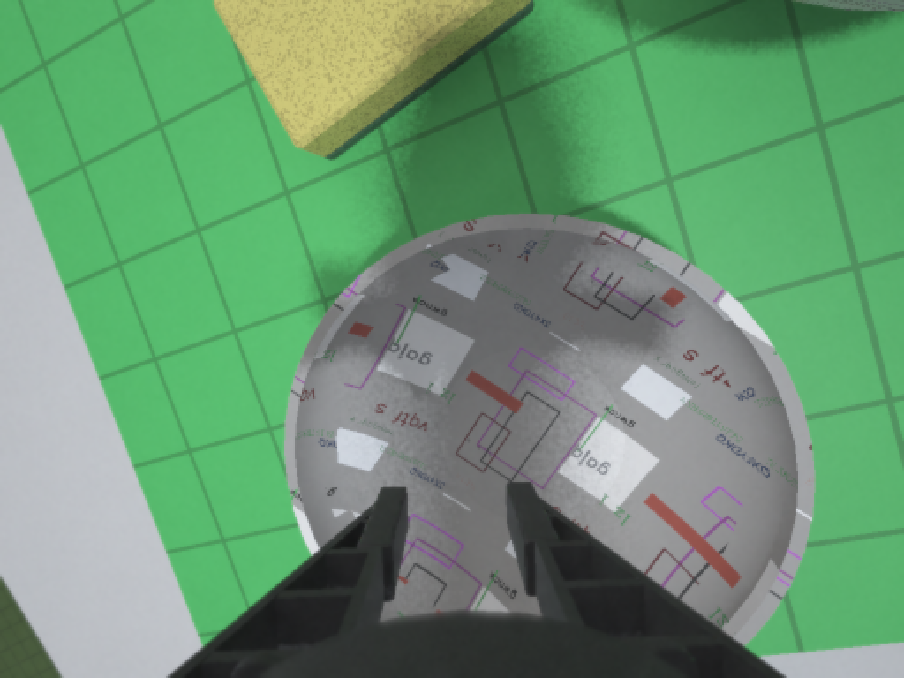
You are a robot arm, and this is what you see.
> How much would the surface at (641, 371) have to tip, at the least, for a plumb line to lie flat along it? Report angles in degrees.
60
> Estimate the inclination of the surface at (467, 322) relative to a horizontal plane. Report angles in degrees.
30
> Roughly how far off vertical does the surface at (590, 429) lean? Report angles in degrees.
90
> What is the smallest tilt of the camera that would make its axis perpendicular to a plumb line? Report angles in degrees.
74
